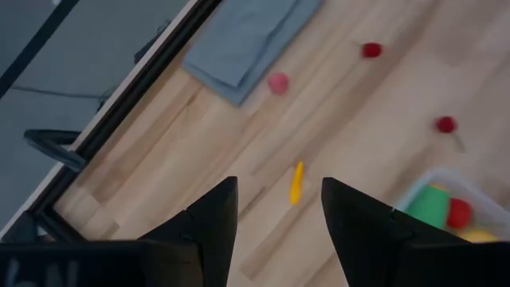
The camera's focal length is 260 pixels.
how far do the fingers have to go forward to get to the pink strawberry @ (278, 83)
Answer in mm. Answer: 293mm
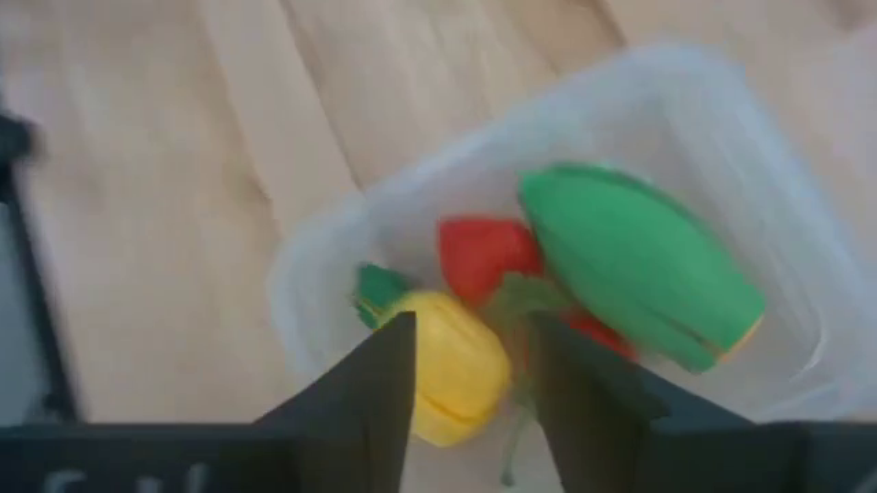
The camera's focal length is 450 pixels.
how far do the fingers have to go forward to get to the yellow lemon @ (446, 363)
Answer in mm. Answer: 33mm
